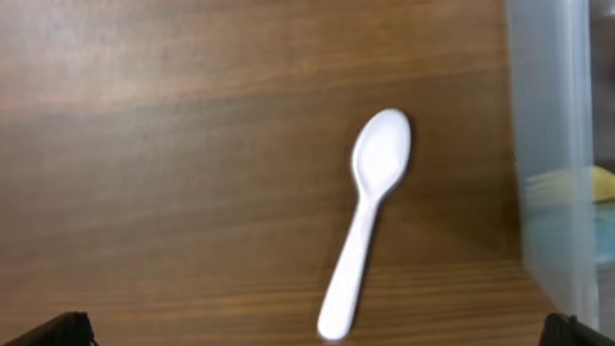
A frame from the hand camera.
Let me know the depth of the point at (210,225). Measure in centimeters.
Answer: Close to 30.3 centimeters.
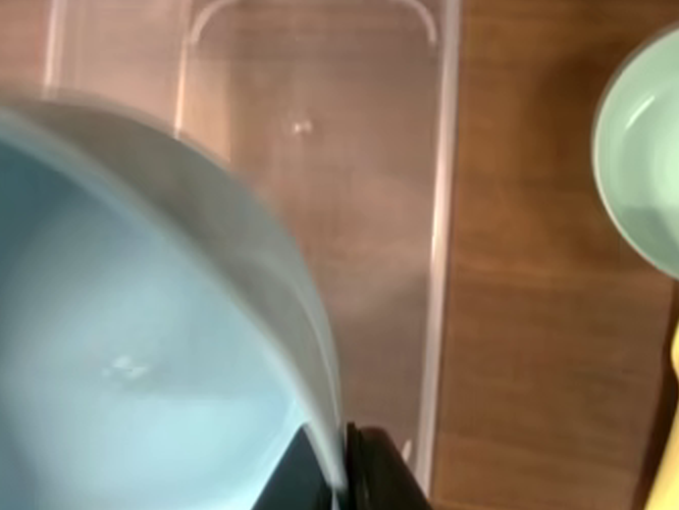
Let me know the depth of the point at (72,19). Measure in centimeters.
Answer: Close to 29.8 centimeters.
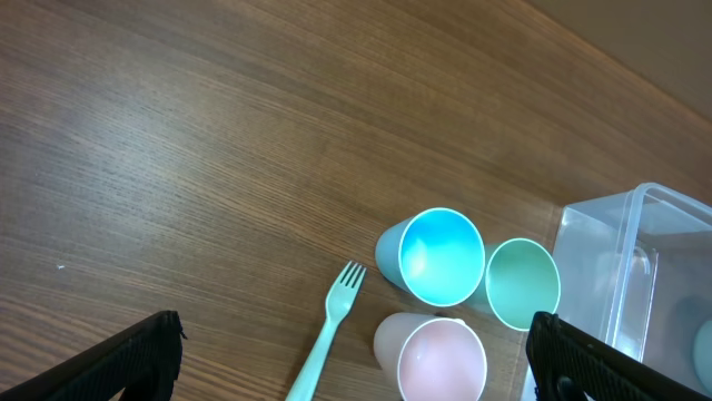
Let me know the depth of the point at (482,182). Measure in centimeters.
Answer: Close to 39.9 centimeters.
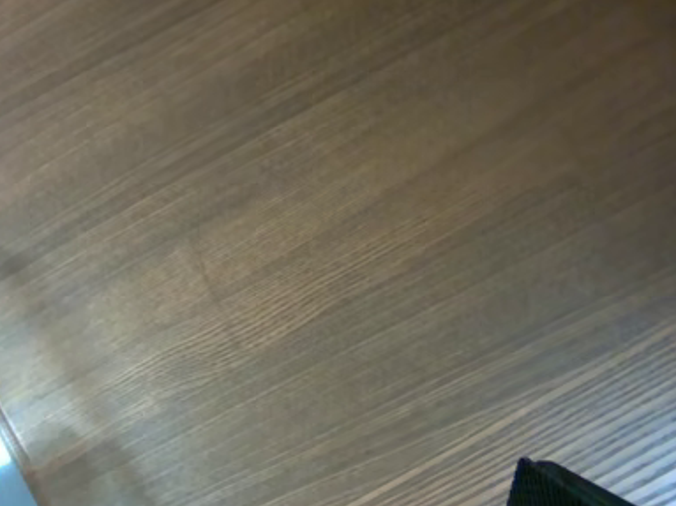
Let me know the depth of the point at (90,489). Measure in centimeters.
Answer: Close to 38.5 centimeters.
